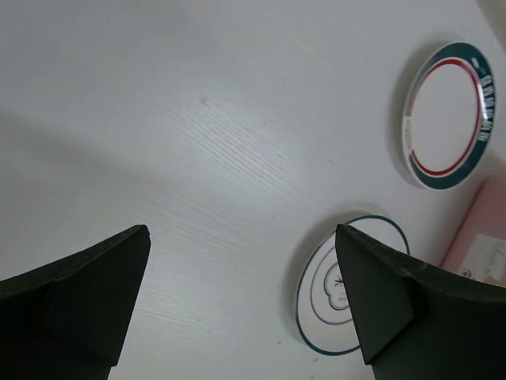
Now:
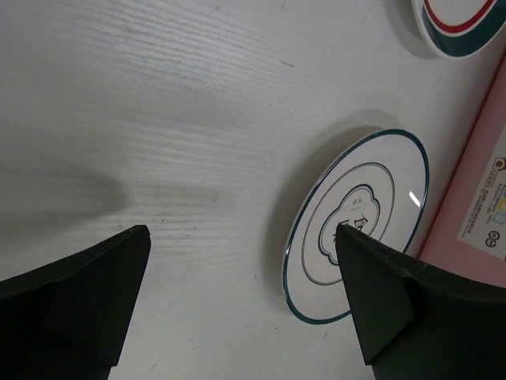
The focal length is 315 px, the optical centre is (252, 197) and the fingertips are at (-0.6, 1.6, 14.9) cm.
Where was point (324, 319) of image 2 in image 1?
[330, 351]
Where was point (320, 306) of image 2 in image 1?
[327, 340]
